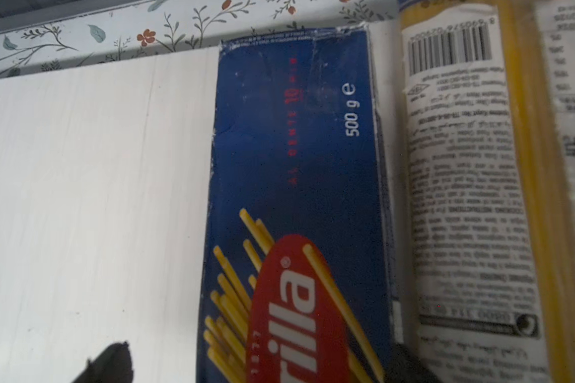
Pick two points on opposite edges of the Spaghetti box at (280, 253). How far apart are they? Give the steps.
Actual span ≈ 6.6 cm
Endpoints: (205, 253), (386, 254)
Apparent span = sqrt((386 - 205)^2 + (254 - 253)^2) = 181 px
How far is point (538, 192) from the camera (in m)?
0.12
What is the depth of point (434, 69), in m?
0.15
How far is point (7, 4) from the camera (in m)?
0.39
